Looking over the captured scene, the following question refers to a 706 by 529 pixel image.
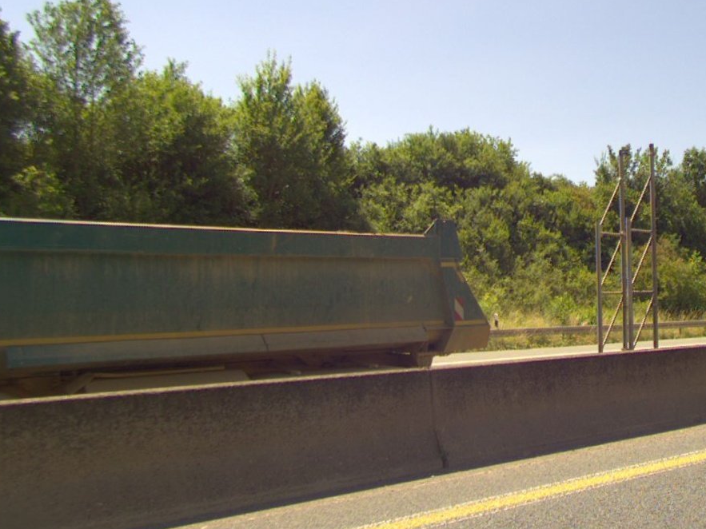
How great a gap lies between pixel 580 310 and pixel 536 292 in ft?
9.11

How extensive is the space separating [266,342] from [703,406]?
15.8ft

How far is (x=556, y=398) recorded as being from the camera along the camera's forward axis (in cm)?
726

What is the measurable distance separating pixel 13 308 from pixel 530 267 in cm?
3469

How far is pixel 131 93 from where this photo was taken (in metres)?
32.2

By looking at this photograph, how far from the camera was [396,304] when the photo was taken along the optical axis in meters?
9.65

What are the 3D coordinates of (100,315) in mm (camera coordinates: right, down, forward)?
(-2296, 459, 7993)

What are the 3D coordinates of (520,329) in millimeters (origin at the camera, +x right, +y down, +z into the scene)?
(6540, 2457, 30321)

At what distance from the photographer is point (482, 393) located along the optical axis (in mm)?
6826

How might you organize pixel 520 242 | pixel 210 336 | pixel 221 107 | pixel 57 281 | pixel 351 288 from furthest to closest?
1. pixel 520 242
2. pixel 221 107
3. pixel 351 288
4. pixel 210 336
5. pixel 57 281

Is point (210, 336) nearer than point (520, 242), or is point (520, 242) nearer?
point (210, 336)

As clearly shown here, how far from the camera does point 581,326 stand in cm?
3208

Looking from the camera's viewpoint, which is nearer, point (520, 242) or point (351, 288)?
point (351, 288)

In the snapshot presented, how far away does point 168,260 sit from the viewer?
8328 millimetres

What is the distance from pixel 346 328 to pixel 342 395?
322 centimetres

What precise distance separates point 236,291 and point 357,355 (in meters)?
2.21

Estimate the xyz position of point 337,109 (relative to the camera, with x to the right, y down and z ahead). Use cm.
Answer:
(-60, -734, 3990)

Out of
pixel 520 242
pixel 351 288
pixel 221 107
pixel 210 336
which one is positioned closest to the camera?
pixel 210 336

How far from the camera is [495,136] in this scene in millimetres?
49075

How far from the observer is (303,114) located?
38.6 metres

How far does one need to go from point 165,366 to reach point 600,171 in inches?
1828

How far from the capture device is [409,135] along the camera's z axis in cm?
4448

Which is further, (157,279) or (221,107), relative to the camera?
(221,107)
